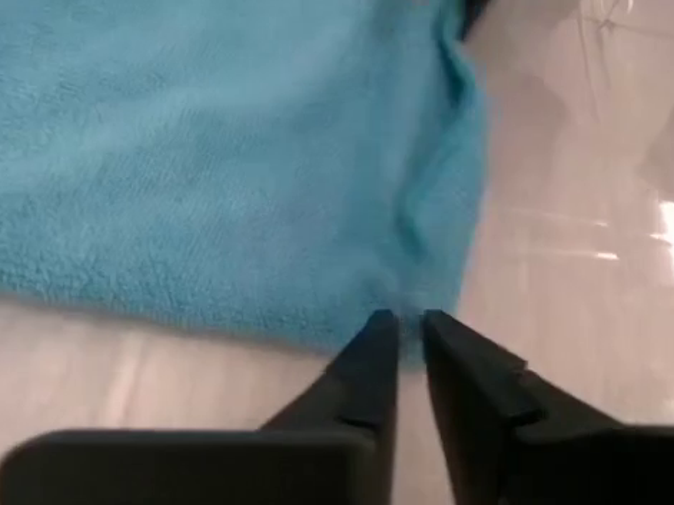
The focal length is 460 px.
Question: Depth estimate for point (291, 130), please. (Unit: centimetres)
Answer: 15.3cm

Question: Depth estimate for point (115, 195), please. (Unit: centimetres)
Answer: 13.2cm

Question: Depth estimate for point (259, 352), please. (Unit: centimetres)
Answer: 12.7cm

